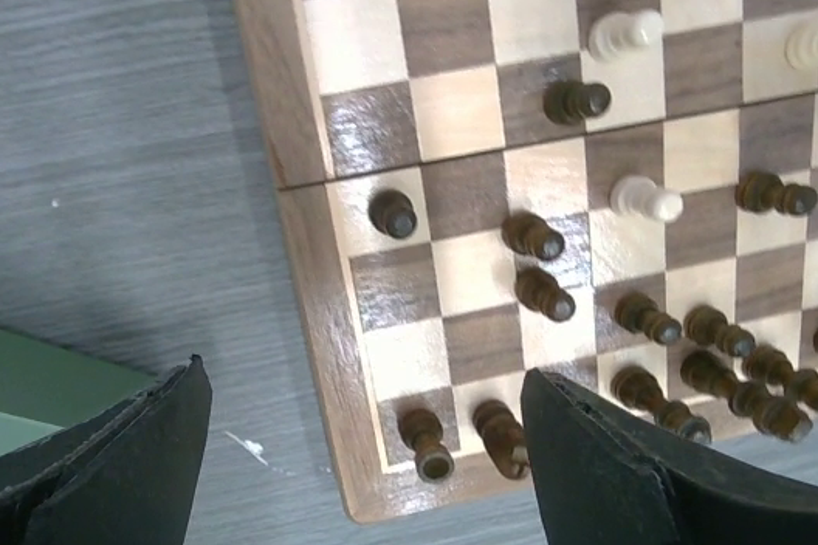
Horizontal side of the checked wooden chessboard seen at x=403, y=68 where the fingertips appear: left
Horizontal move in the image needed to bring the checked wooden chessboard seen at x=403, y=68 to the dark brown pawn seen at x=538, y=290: right.
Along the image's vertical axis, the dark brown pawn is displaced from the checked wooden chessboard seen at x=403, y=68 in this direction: down.
